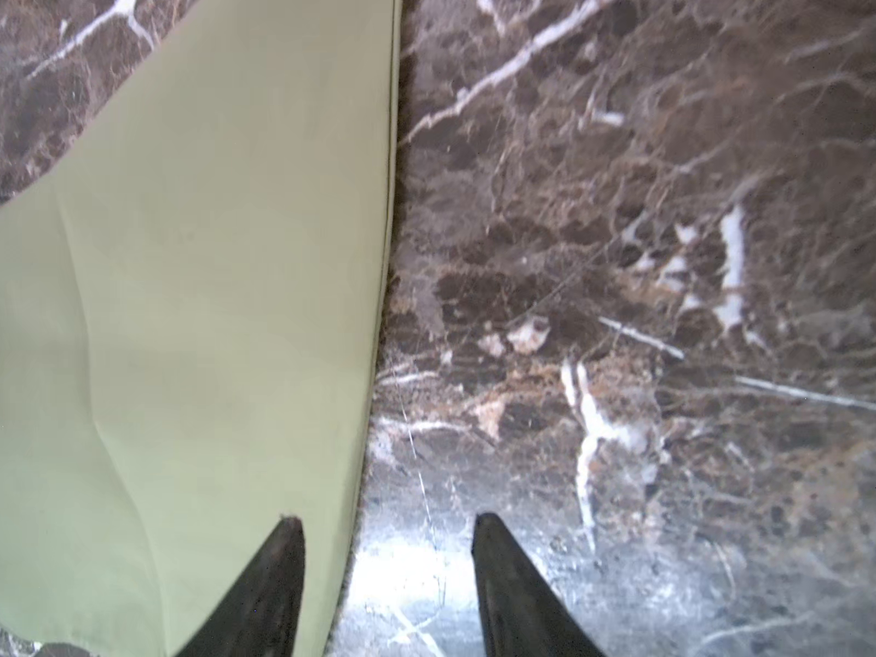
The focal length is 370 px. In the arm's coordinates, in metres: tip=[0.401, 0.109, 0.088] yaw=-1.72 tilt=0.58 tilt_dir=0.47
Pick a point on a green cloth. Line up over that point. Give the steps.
Green cloth: pixel (117, 373)
Where the gripper would land: (445, 446)
Gap right in the picture ≈ -0.206 m
Gap up in the picture ≈ 0.023 m
Picture right, in the arm's axes = (cos(yaw), sin(yaw)) = (cos(-1.72), sin(-1.72)) = (-0.149, -0.989)
Picture up, in the arm's axes = (-sin(yaw), cos(yaw)) = (0.989, -0.149)
Move = gap right × picture right + gap up × picture up = -0.206 × (-0.149, -0.989) + 0.023 × (0.989, -0.149) = (0.053, 0.200) m
Target = tip + move = (0.401, 0.109) + (0.053, 0.200) = (0.454, 0.309) m
Distance to move = √(0.053² + 0.200²) = 0.207 m
Lined up before the move (within 0.02 m)? 0.207 ≥ 0.02, so no
